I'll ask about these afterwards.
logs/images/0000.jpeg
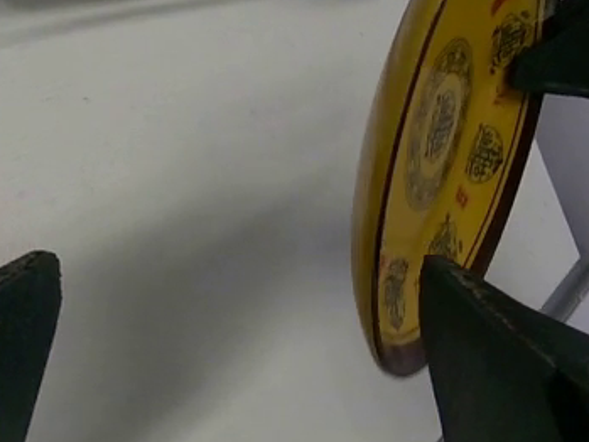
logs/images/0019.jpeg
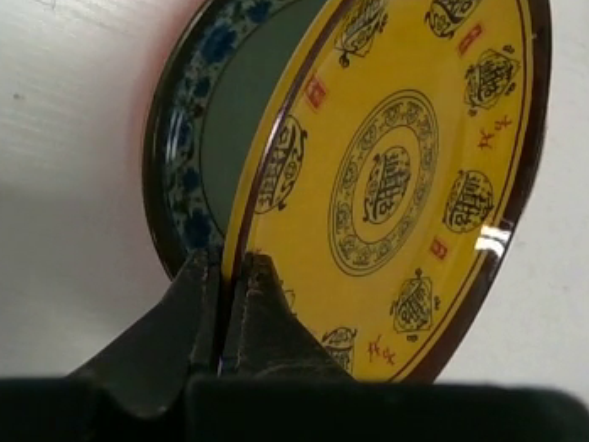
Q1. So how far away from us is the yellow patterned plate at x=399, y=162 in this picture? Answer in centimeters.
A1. 19.9 cm

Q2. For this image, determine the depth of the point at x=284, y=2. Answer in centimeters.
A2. 20.1 cm

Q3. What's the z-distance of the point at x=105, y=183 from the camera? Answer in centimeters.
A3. 21.0 cm

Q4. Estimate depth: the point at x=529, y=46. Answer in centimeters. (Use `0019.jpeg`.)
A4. 20.7 cm

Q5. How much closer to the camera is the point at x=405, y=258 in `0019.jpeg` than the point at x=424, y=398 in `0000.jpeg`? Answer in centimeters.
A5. 31.8 cm

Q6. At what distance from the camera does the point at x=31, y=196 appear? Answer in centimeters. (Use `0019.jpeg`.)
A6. 20.2 cm

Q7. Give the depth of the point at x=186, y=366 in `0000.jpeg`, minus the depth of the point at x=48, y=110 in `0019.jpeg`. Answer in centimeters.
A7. 19.4 cm

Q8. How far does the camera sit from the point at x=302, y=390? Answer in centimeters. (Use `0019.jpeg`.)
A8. 3.5 cm

